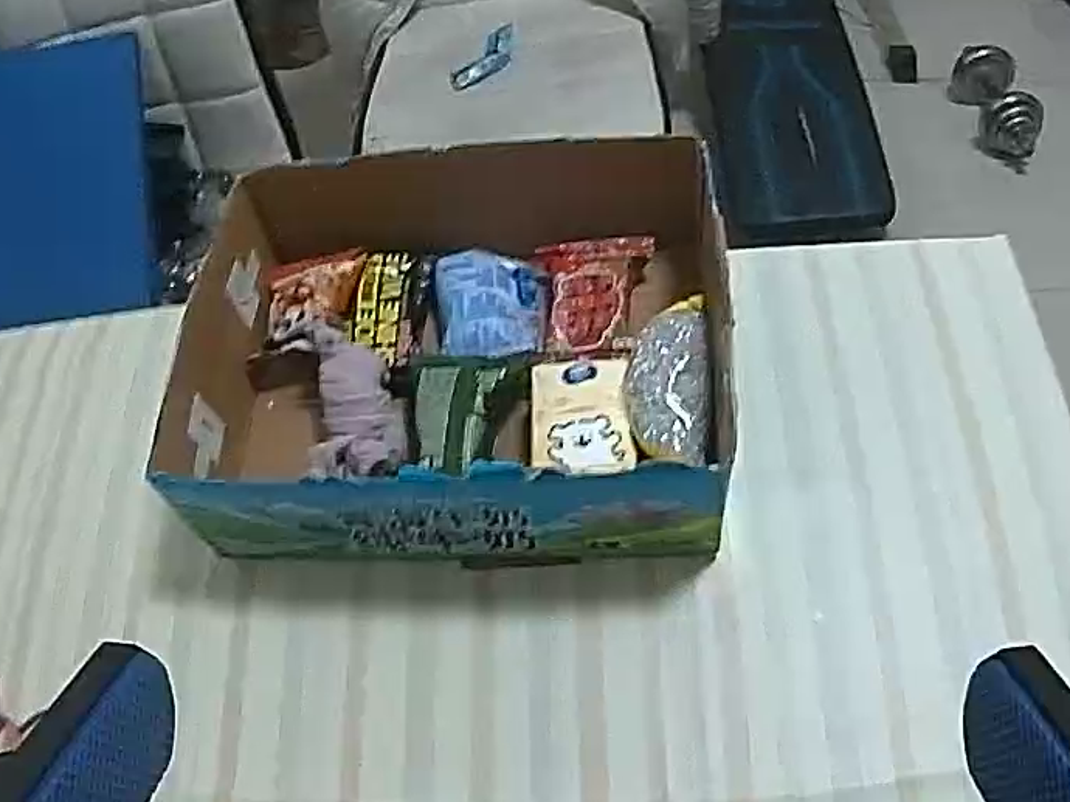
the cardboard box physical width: 34.7 cm
